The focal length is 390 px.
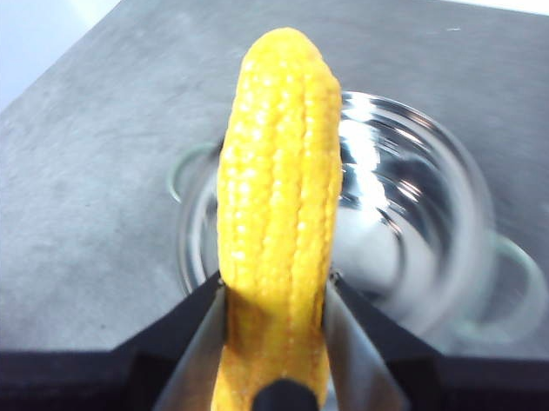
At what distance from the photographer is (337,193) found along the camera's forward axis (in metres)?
0.112

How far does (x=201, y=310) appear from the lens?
0.099m

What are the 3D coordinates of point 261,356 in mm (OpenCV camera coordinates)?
(-4, 45, 117)

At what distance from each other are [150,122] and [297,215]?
0.544 metres

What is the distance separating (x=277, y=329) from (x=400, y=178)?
26.5 centimetres

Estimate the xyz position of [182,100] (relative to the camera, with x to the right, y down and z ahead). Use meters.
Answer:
(-0.142, -0.163, 0.609)

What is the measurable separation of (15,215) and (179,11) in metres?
0.454

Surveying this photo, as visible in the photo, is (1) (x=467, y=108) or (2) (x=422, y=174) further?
(1) (x=467, y=108)

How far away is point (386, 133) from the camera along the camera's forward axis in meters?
0.321

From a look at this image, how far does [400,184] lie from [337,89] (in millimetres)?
261

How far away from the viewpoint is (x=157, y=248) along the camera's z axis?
0.485 metres

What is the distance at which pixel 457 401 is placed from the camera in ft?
0.179

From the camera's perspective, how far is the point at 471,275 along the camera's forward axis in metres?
0.246

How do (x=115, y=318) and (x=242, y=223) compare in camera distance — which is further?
(x=115, y=318)

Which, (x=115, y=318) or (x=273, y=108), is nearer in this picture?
(x=273, y=108)

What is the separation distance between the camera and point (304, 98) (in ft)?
0.348

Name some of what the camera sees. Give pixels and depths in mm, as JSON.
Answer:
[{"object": "yellow corn", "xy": [277, 215], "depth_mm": 108}]

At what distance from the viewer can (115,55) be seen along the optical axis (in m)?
0.719
